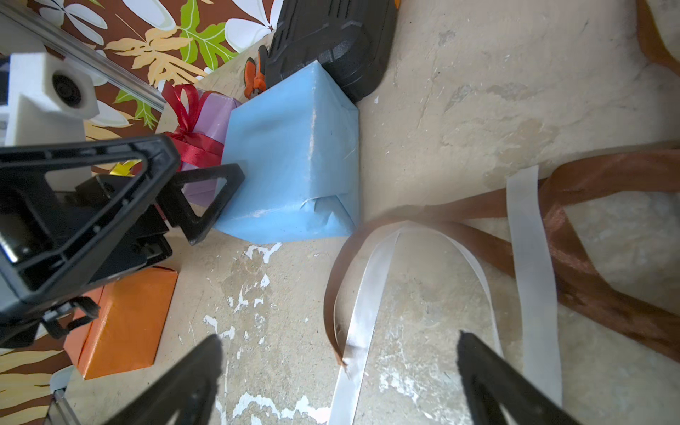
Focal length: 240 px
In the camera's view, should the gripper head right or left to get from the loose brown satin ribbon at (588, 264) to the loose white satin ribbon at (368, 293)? left
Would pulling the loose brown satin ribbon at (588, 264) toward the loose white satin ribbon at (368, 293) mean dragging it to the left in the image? yes
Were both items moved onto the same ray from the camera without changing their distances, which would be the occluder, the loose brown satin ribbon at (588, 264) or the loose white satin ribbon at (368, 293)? the loose brown satin ribbon
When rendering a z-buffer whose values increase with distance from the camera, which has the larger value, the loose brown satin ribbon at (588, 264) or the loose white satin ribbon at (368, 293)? the loose white satin ribbon
